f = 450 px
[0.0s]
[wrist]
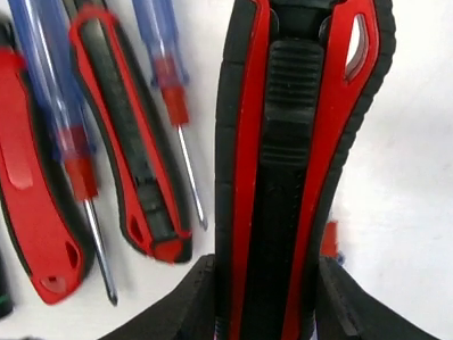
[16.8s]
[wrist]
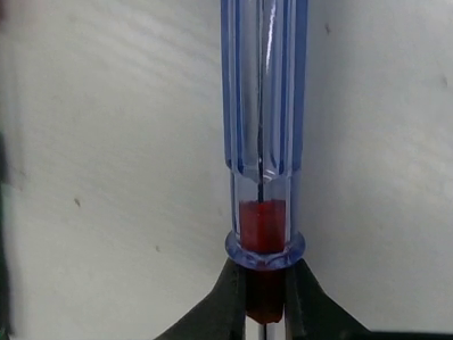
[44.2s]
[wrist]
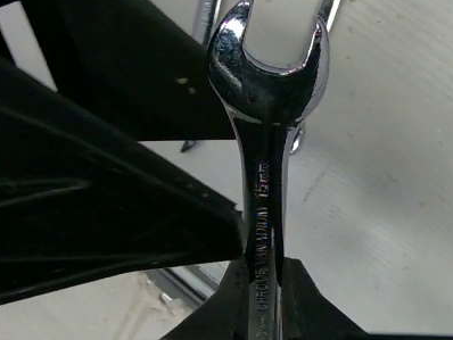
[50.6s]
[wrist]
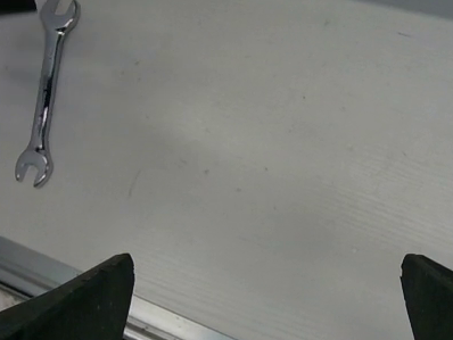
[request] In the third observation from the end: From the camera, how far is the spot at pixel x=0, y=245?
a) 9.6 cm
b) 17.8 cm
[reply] b
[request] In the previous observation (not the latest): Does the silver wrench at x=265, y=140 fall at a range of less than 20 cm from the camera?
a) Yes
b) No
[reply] a
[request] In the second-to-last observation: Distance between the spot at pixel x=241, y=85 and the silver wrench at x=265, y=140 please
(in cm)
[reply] 1.7 cm
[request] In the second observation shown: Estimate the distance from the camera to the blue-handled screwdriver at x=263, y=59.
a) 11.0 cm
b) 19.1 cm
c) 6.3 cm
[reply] a
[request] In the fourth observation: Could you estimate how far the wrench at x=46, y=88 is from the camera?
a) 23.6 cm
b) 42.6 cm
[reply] b
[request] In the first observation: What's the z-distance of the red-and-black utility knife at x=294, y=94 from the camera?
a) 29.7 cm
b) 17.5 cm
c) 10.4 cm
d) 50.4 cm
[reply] c
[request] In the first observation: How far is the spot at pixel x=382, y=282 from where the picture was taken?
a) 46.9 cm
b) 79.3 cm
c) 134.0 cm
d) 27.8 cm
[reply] d
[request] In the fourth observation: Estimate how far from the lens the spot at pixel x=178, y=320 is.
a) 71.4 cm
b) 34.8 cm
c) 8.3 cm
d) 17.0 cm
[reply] b
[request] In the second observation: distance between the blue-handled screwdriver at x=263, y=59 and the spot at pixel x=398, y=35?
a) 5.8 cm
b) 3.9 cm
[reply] b
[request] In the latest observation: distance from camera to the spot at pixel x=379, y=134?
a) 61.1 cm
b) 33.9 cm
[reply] b
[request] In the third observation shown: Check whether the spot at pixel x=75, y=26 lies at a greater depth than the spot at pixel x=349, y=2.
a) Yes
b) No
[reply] b
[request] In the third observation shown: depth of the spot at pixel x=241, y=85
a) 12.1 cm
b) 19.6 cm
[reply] a
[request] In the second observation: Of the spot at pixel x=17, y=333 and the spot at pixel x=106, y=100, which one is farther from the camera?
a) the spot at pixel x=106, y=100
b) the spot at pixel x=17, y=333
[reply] b
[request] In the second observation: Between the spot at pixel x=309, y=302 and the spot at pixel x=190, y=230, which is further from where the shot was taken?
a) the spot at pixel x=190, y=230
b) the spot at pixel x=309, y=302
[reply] a
